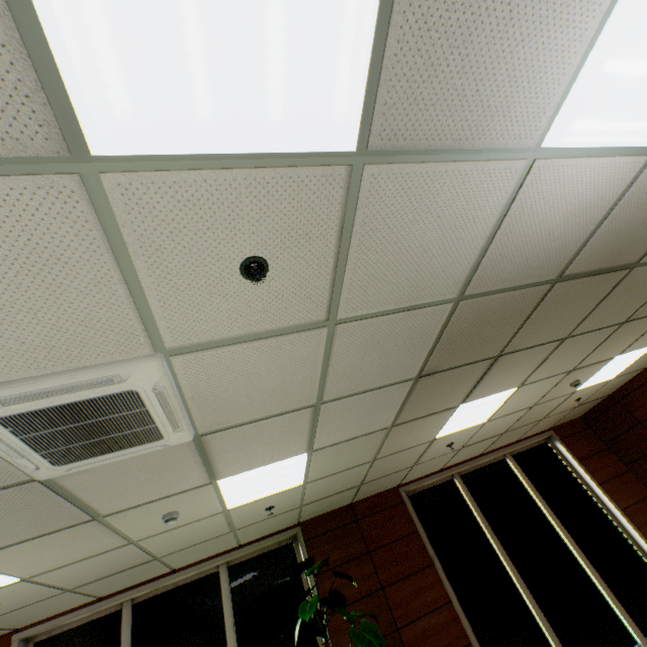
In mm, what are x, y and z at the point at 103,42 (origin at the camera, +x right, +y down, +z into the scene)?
(-605, -771, 890)

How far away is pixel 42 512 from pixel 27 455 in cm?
102

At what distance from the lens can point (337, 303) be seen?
1.99m

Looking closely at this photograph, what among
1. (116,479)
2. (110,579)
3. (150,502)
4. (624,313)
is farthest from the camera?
(110,579)

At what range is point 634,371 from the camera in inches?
246

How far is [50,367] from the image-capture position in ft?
5.19

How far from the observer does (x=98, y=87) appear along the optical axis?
3.11ft

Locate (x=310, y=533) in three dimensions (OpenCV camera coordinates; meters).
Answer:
(-0.22, 3.60, 5.55)

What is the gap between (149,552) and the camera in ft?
13.4

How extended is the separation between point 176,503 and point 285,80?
3.69 meters

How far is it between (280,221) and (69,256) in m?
0.84

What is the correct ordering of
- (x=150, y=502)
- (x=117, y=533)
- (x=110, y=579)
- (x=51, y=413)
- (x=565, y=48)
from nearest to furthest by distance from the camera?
1. (x=565, y=48)
2. (x=51, y=413)
3. (x=150, y=502)
4. (x=117, y=533)
5. (x=110, y=579)

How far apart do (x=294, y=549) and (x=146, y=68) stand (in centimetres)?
648

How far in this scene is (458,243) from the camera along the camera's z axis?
1953mm

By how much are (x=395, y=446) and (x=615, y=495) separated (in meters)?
5.62

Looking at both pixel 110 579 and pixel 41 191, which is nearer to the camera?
pixel 41 191

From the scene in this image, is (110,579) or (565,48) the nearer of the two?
(565,48)

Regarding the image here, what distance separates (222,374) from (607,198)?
9.10 ft

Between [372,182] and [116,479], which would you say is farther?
[116,479]

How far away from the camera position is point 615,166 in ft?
6.38

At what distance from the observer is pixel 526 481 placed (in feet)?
21.9

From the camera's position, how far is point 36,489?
7.45 ft

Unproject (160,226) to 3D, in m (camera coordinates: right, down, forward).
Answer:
(-0.65, -0.38, 1.29)
